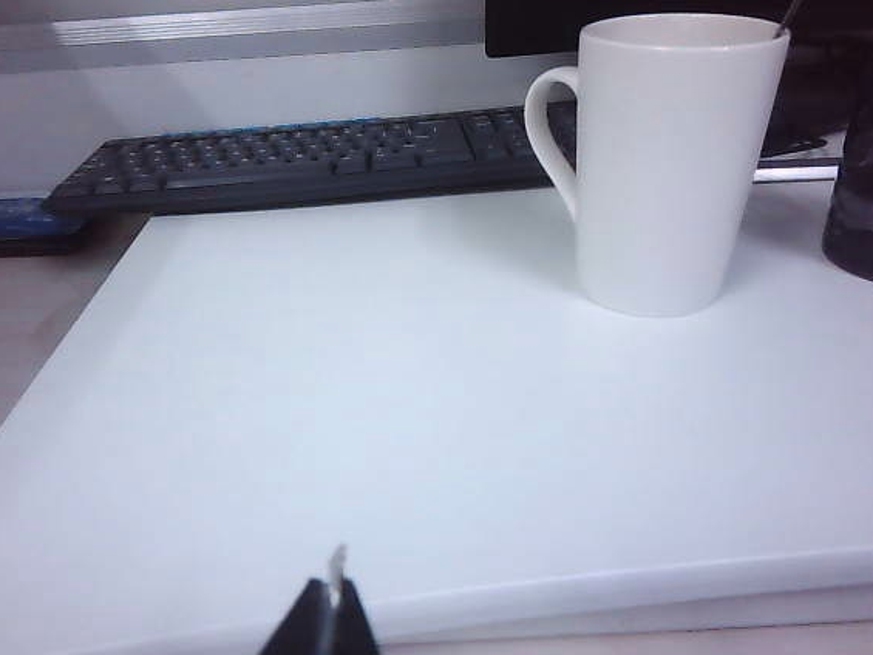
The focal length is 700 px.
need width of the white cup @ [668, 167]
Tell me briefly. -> I'd put it at 11.8 cm.
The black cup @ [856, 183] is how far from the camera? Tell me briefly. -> I'd say 34.6 cm.
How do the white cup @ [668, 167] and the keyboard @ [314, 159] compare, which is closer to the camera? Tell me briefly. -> The white cup is nearer.
